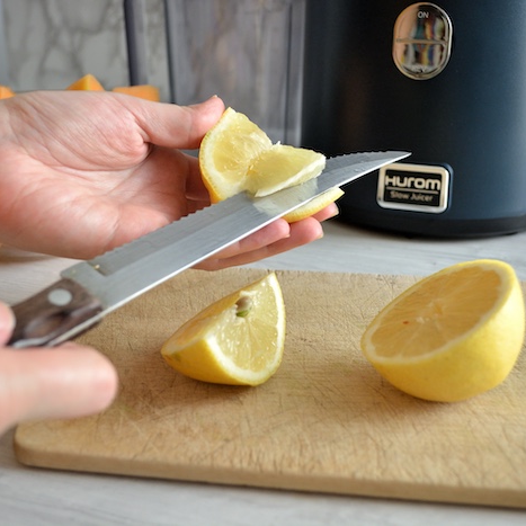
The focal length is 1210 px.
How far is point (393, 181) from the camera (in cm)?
74.6
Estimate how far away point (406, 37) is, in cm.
71.0
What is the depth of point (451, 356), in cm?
53.5
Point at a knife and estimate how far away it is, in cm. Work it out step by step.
Pixel: (167, 256)
Edge pixels: (8, 344), (407, 154)
Apparent size = √((407 - 8)² + (344 - 154)²) = 442 px
True size ≈ 20.0 cm
Depth = focal length · true size / apparent size = 1210 · 20.0 / 442 = 54.8 cm
